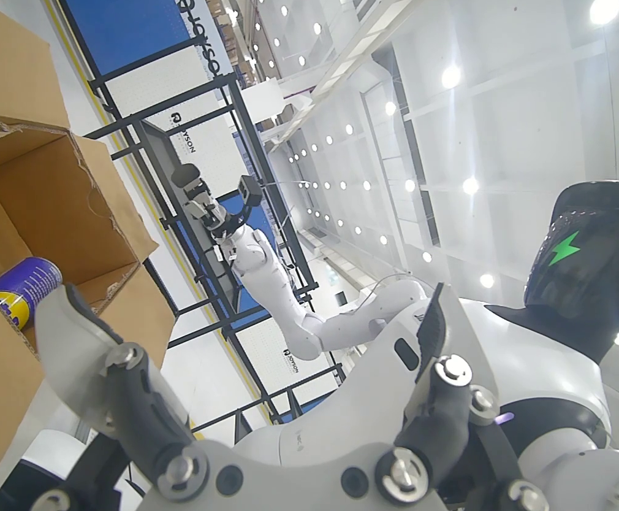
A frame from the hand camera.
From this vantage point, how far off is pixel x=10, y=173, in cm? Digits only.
40.9

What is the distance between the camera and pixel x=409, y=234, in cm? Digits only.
659.0

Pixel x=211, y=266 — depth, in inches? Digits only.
43.0

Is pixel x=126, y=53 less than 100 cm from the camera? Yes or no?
No

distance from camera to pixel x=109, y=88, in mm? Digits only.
2618

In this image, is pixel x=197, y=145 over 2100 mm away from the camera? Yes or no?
Yes

